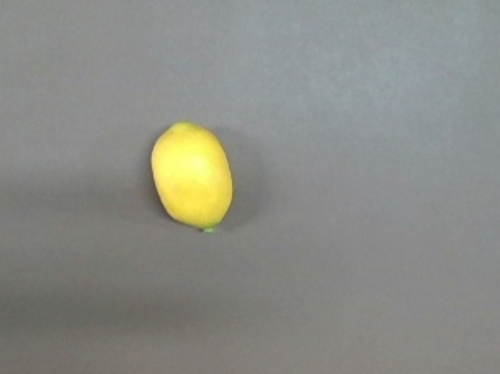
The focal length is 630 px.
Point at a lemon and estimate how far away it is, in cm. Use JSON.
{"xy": [190, 159], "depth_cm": 49.2}
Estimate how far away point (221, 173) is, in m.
0.498
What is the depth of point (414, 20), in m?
0.511
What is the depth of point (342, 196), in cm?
54.9
